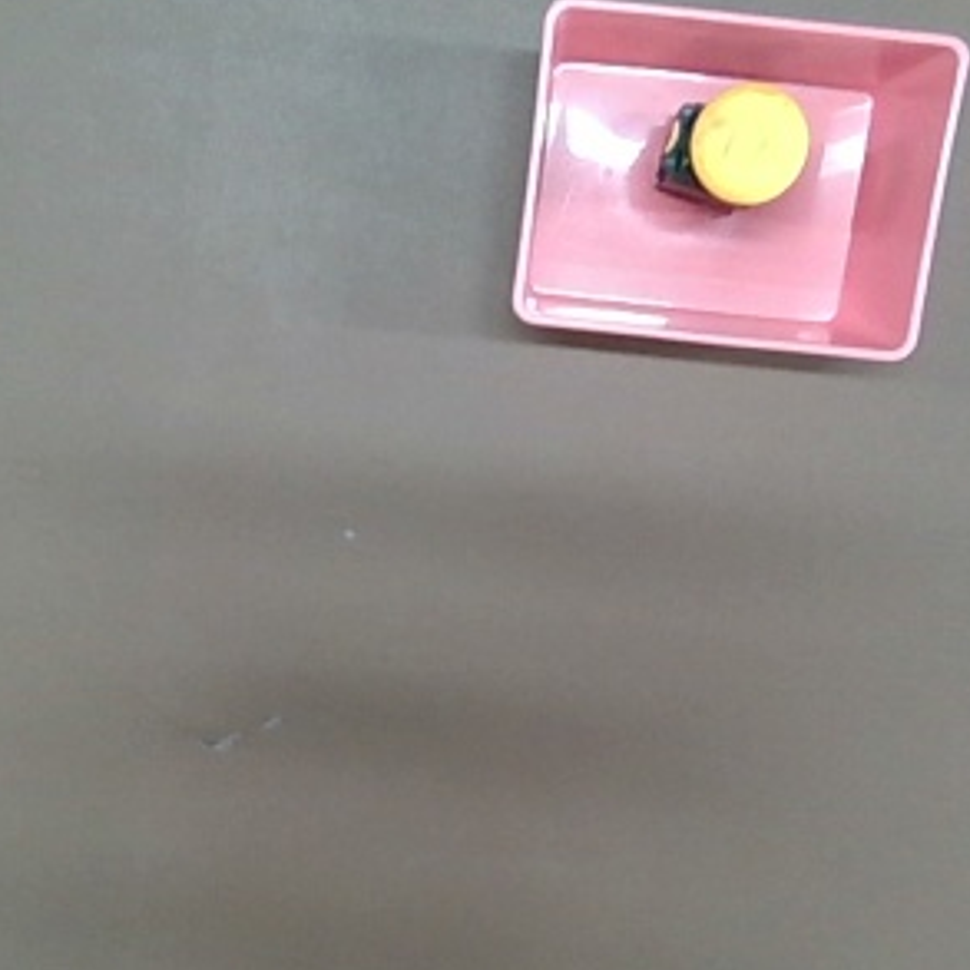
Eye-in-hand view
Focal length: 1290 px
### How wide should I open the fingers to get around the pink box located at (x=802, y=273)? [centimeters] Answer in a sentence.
In reality, the pink box located at (x=802, y=273) is 15.3 cm wide.

